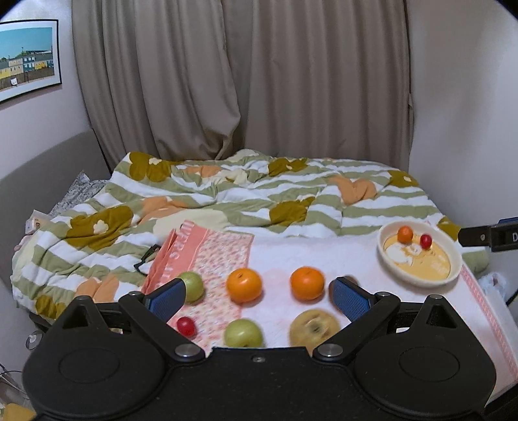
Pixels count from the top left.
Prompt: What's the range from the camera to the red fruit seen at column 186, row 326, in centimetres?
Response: 32.5 centimetres

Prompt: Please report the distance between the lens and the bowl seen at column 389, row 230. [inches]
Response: 18.7 inches

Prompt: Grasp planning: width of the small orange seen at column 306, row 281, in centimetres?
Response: 5.4 centimetres

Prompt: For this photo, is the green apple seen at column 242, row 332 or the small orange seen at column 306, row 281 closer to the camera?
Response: the green apple

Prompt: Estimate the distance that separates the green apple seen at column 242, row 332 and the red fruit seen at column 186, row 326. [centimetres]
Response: 9.3 centimetres

